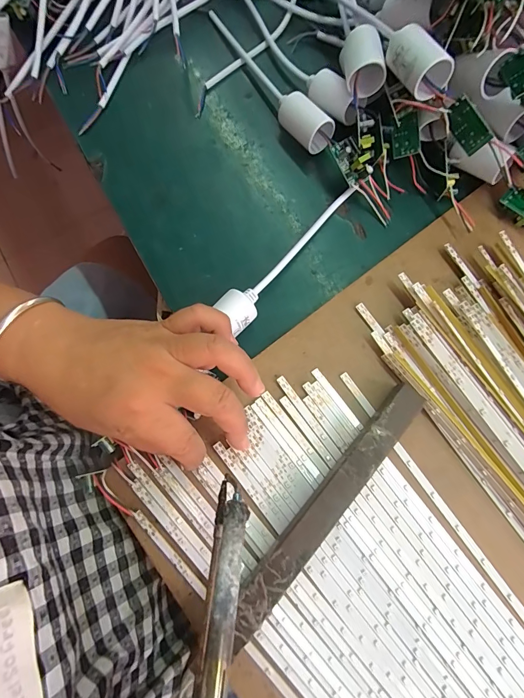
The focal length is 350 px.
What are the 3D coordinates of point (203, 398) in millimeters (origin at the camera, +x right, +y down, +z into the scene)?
(-33, 28, 198)

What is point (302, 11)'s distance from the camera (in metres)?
0.329

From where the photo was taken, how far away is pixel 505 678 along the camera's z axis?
0.714 ft

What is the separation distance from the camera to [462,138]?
0.865 ft

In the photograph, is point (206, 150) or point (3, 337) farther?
point (206, 150)

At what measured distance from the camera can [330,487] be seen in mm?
228

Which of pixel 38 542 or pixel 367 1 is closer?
pixel 38 542

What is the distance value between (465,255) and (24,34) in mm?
450

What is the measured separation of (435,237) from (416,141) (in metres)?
0.079

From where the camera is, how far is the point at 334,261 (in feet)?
0.932

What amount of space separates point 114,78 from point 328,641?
479 mm

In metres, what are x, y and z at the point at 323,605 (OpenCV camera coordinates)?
(0.040, 0.166, 0.227)

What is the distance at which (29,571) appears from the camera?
17.3 centimetres

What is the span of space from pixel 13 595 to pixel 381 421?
218 millimetres

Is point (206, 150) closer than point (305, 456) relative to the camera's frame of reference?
No

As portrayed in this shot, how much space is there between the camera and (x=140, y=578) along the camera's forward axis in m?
0.260

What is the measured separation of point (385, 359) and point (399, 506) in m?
0.102

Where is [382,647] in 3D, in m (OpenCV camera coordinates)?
(0.077, 0.189, 0.223)

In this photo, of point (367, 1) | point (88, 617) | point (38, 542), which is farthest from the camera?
point (367, 1)

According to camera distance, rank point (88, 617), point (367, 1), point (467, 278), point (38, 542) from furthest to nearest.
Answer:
point (367, 1), point (467, 278), point (88, 617), point (38, 542)

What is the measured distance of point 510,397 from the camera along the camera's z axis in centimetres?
24.3

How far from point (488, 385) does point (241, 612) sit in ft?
0.717

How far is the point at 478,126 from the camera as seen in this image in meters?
0.255
